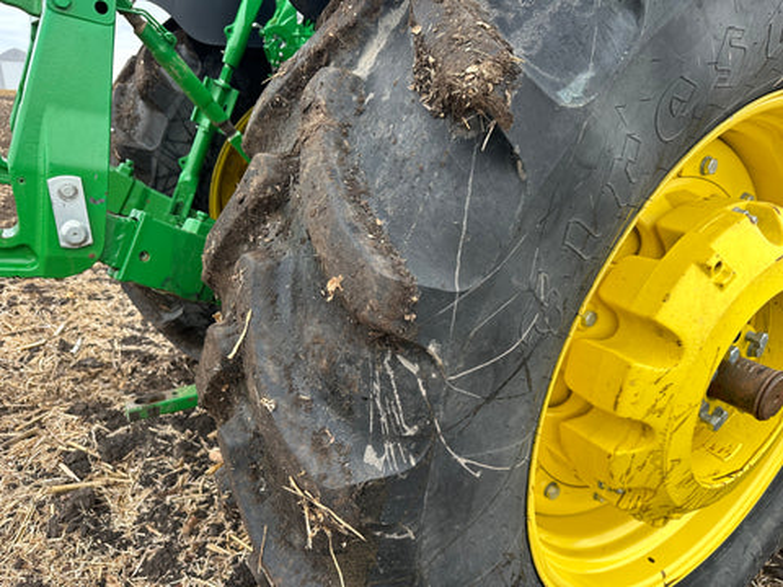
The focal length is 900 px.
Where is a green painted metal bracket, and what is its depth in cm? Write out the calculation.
Location: (154, 240)
Edge pixels: (110, 175), (203, 300)
Size in pixels = √((203 - 110)² + (300 - 175)²) = 156 px
Actual size ≈ 39.2 cm
Distance from the camera = focal length · actual size / size in pixels = 900 · 39.2 / 156 = 226.2 cm
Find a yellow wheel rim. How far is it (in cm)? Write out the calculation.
Location: (227, 173)
Edge pixels: (212, 217), (248, 111)
Size in pixels = √((248 - 212)² + (217 - 111)²) = 112 px
Actual size ≈ 36.6 cm
Distance from the camera = focal length · actual size / size in pixels = 900 · 36.6 / 112 = 294.1 cm
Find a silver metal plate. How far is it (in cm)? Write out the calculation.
Location: (70, 211)
Edge pixels: (62, 176), (79, 247)
Size in pixels = √((79 - 62)² + (247 - 176)²) = 73 px
Actual size ≈ 15.7 cm
Distance from the camera = focal length · actual size / size in pixels = 900 · 15.7 / 73 = 193.6 cm
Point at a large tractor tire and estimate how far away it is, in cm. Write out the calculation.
Location: (162, 152)
Edge pixels: (172, 341), (175, 25)
Size in pixels = √((175 - 172)² + (341 - 25)²) = 316 px
Actual size ≈ 99.7 cm
Distance from the camera = focal length · actual size / size in pixels = 900 · 99.7 / 316 = 284.0 cm
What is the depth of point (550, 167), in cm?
162.8
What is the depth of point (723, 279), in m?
1.86
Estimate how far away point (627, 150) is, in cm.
167.3
